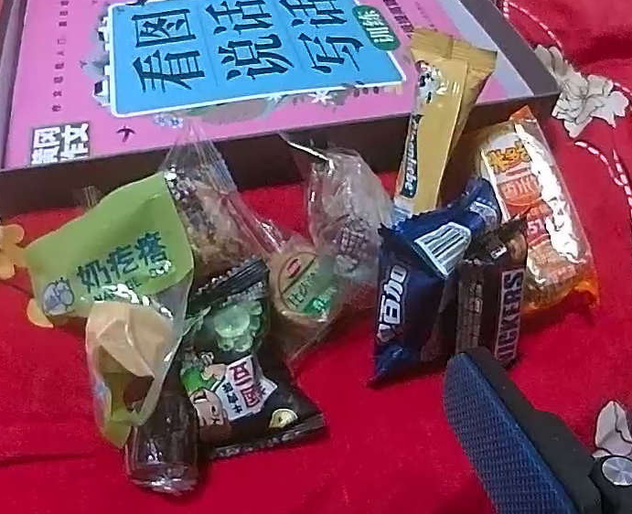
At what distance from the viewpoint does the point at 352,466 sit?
0.682 feet

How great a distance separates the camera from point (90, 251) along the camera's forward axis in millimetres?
206

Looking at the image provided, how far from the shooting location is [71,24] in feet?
1.043

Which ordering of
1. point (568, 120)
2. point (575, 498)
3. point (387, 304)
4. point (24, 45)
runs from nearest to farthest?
1. point (575, 498)
2. point (387, 304)
3. point (24, 45)
4. point (568, 120)

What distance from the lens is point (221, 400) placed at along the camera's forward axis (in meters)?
0.198

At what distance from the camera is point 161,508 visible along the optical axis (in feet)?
0.617

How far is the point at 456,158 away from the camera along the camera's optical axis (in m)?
0.268

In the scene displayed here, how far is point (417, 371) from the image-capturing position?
234mm

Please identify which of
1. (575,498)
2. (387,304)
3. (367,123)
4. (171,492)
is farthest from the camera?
(367,123)

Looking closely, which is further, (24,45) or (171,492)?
(24,45)

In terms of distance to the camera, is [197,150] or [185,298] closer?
[185,298]

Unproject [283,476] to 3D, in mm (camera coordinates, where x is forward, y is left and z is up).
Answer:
(202, 10, -83)

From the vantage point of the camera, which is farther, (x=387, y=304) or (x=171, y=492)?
(x=387, y=304)

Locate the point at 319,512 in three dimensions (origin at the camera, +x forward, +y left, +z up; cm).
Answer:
(19.7, -0.4, -9.5)

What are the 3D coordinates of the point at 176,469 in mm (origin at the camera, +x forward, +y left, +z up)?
(185, 46, -76)

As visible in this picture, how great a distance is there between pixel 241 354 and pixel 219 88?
0.161 metres

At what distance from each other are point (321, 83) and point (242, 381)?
0.589 feet

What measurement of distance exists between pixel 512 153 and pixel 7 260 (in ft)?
0.773

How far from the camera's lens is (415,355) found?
0.736 ft

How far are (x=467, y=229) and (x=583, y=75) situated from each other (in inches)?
9.95

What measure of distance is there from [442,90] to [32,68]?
233 mm

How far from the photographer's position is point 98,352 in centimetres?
18.5

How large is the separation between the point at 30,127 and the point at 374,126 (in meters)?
0.178
